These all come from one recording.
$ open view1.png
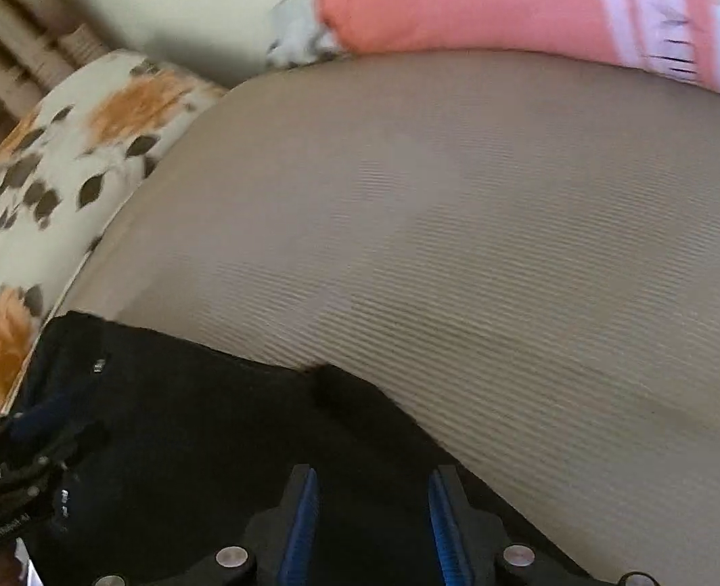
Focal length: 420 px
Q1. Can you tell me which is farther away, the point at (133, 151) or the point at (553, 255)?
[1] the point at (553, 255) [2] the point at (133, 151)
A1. 2

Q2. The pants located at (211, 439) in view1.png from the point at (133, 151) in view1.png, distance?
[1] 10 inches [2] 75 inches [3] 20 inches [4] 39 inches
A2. 3

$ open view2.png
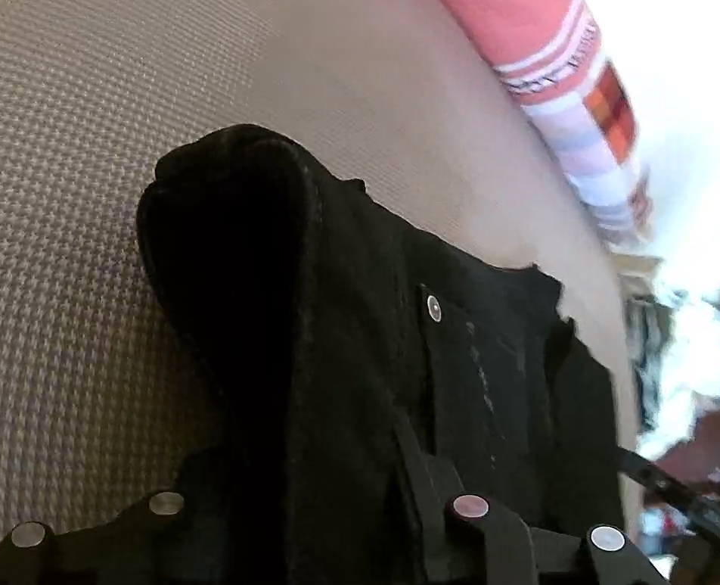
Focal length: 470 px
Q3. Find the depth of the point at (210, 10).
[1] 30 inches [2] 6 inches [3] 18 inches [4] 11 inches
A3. 2

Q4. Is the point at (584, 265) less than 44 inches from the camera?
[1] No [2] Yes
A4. 2

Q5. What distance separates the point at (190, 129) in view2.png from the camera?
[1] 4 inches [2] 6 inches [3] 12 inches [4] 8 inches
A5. 2

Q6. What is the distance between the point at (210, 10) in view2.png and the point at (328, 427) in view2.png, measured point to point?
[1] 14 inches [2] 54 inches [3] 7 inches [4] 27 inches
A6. 3

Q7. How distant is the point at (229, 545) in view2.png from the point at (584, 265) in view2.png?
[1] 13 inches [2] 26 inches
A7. 2

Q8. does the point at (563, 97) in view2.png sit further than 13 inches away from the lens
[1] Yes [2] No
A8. 1

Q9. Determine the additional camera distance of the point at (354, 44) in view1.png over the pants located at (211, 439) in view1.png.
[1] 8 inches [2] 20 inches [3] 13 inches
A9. 1

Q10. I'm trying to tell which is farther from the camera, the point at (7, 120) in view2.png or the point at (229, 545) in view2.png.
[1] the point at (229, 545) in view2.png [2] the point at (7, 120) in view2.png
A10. 2

